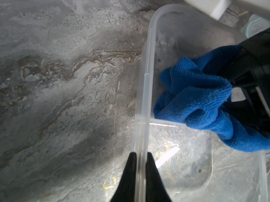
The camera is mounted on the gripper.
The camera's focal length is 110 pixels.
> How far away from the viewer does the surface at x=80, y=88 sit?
It's 0.130 metres away.
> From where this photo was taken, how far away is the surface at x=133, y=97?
Roughly 0.144 metres.
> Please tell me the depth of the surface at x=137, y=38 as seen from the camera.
0.150 metres, roughly.
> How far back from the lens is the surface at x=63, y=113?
It's roughly 0.124 metres from the lens.
